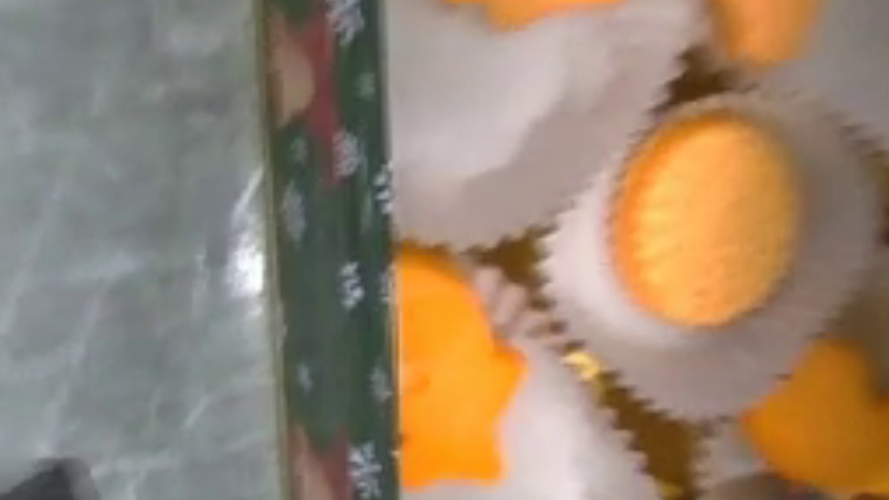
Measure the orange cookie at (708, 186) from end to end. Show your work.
True size ≈ 4.7 cm
Edges: (708, 113), (708, 323)
Apparent size = 323 - 113 = 210 px
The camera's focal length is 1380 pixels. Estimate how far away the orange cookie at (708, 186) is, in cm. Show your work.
Distance from the camera = focal length * true size / apparent size = 1380 * 4.7 / 210 = 30.9 cm
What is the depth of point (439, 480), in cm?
29.1
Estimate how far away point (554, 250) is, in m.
0.29
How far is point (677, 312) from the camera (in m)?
0.30
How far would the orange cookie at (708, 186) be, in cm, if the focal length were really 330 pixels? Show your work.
Distance from the camera = focal length * true size / apparent size = 330 * 4.7 / 210 = 7.4 cm
